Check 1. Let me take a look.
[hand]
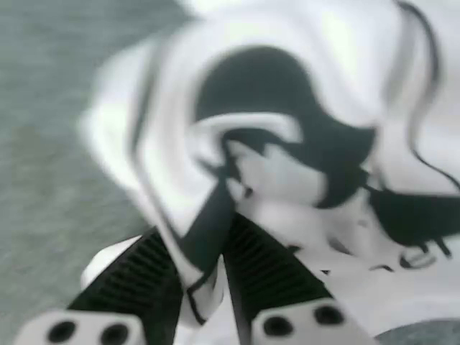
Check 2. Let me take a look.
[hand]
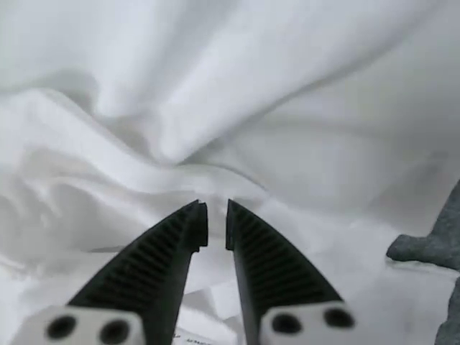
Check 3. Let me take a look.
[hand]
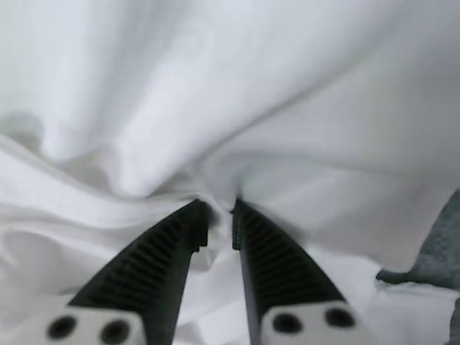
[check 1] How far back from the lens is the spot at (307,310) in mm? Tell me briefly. About 76 mm from the camera.
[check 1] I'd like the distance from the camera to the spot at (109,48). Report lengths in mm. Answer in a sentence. That's 120 mm.
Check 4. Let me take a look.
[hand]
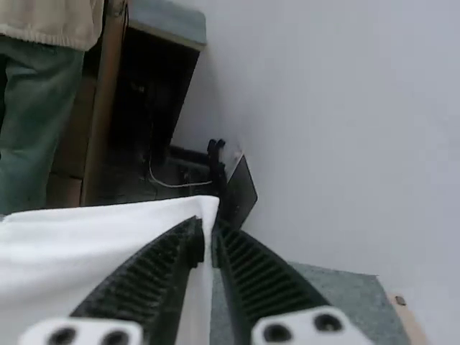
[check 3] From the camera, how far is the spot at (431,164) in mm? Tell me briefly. About 107 mm from the camera.
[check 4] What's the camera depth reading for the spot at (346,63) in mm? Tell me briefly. Close to 755 mm.
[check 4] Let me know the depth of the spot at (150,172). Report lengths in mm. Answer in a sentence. It's roughly 1509 mm from the lens.
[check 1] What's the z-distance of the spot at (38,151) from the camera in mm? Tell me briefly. Somewhere near 131 mm.
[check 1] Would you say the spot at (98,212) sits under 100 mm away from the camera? No.
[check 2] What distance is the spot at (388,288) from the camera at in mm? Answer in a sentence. Its depth is about 154 mm.
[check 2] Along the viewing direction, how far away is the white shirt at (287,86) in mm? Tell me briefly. Close to 102 mm.
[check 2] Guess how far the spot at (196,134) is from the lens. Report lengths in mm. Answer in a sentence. It's 112 mm away.
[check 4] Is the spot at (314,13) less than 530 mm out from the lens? No.
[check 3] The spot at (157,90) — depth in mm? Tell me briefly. Looks like 105 mm.
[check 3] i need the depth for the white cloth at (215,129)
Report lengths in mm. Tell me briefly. Close to 106 mm.
